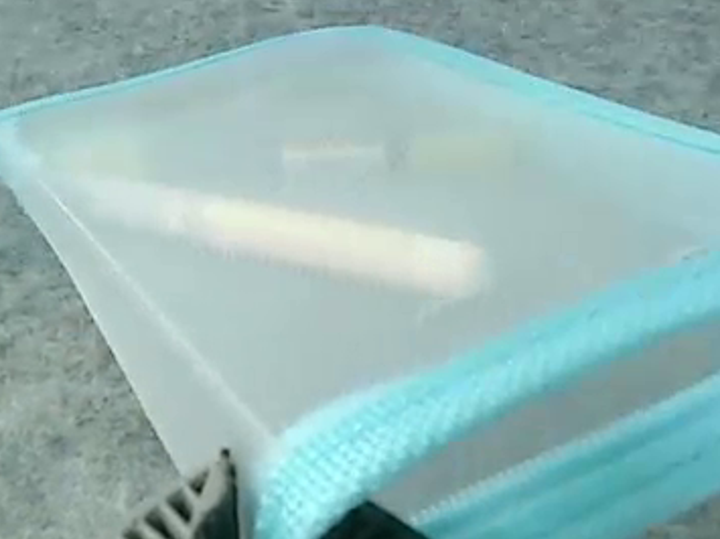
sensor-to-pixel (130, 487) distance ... 200 millimeters
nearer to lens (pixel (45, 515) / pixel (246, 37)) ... pixel (45, 515)
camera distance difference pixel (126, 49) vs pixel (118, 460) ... 107 millimeters
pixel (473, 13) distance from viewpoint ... 314 millimeters
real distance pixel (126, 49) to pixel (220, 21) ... 33 millimeters
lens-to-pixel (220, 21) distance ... 321 millimeters
